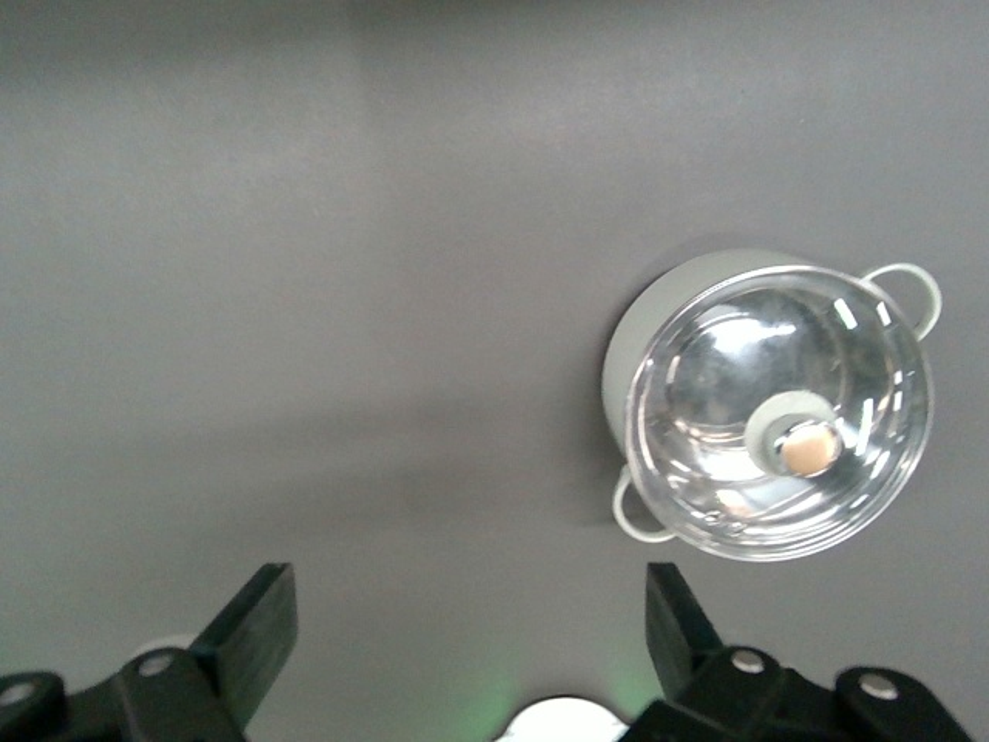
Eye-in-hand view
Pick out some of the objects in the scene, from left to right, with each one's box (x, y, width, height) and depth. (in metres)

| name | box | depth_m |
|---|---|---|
| white pot | [603, 250, 338, 311] | 0.415 |
| clear glass lid | [626, 266, 306, 295] | 0.431 |

